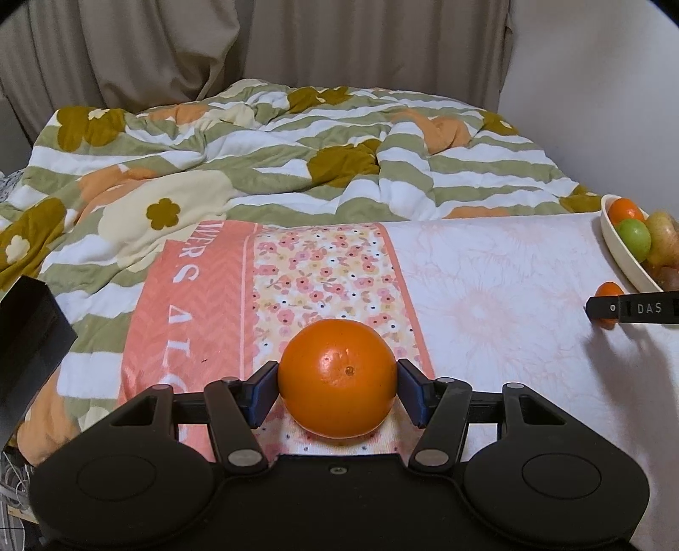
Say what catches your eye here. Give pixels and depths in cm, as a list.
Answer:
- floral bedsheet (323, 271): 23.0 cm
- large orange (338, 378): 12.5 cm

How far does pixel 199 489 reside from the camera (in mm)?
48

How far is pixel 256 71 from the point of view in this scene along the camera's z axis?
3.220 ft

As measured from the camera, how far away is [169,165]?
2.041 feet

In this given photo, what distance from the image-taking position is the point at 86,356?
36.4cm

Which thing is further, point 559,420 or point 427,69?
point 427,69

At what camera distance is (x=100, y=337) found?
385mm

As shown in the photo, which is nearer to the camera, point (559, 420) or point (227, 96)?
point (559, 420)

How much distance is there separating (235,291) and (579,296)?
0.953ft

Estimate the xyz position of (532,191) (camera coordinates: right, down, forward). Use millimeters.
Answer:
(423, -228, 577)

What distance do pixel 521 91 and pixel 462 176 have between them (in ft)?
2.468

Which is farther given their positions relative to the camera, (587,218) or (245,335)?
(587,218)

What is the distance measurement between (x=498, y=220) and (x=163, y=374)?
320 mm

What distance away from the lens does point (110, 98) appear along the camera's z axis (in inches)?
30.82

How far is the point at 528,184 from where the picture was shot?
2.198ft

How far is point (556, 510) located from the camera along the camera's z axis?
0.037 m

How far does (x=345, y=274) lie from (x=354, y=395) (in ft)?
0.392

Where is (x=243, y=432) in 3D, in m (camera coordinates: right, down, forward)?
(-0.025, 0.035, 0.073)
